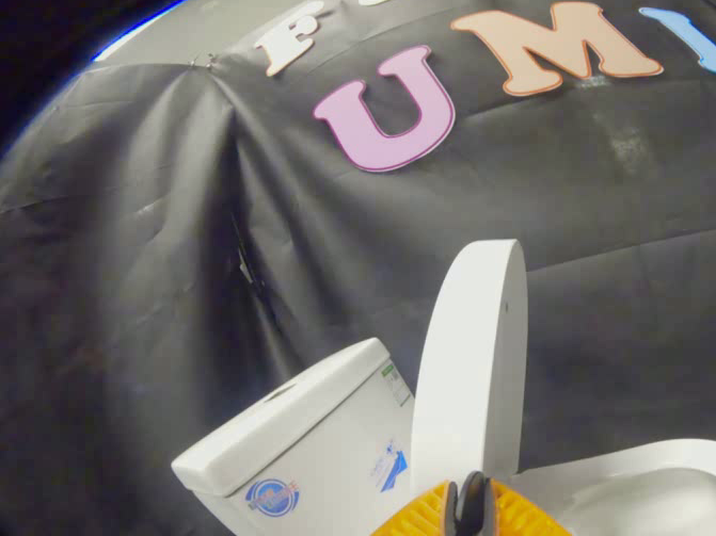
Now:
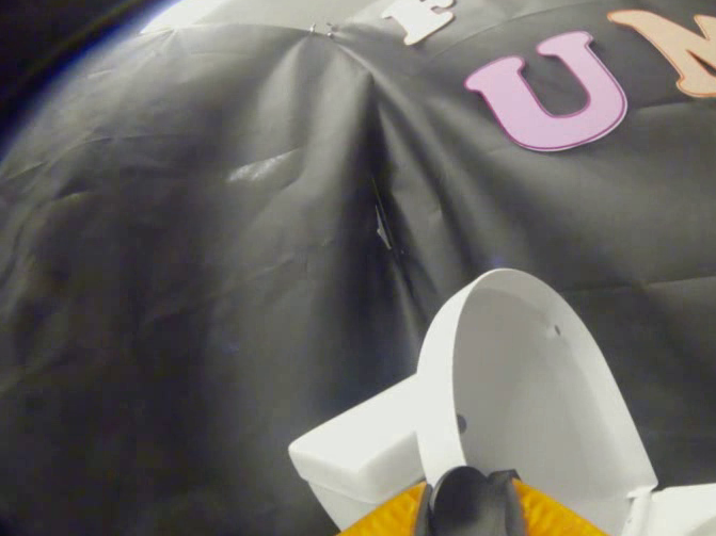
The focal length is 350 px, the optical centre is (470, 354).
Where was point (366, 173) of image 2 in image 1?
[226, 211]
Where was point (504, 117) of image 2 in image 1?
[345, 143]
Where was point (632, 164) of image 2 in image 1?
[462, 172]
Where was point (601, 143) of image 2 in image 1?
[432, 156]
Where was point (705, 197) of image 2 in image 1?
[533, 194]
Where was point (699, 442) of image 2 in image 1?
[569, 425]
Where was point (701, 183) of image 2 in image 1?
[529, 181]
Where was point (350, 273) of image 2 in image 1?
[213, 311]
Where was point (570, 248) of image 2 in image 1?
[409, 261]
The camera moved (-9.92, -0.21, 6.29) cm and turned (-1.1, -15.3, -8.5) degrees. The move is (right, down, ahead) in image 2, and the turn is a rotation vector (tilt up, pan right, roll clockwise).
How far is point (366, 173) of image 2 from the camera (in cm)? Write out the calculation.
In image 1: (226, 211)
Lens distortion: too large to triangulate
Depth ≈ 62.6 cm
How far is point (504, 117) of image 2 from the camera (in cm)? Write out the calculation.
In image 1: (345, 143)
Lens distortion: too large to triangulate
Depth ≈ 58.9 cm
